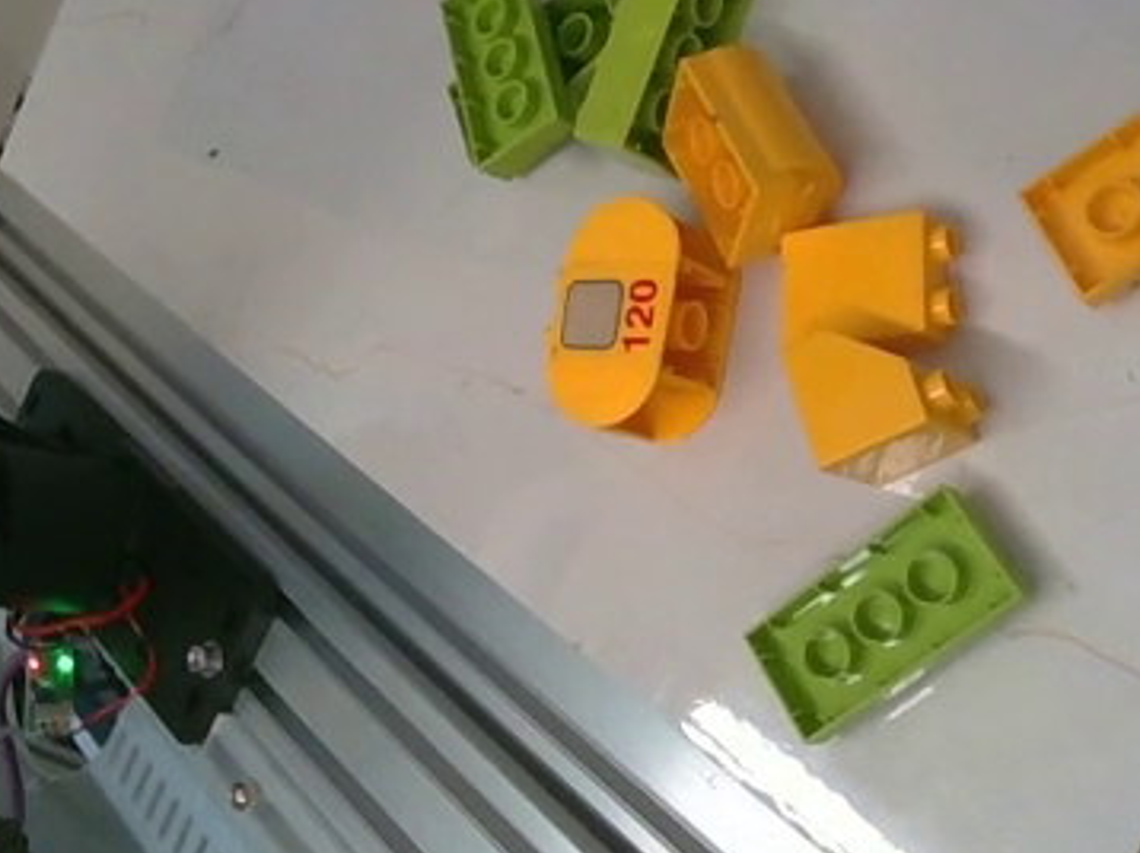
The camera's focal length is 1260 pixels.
With the camera at the origin and axes x right, y down, z forward, what are the coordinates of the small orange square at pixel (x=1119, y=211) in metres?
(0.125, -0.049, 0.278)
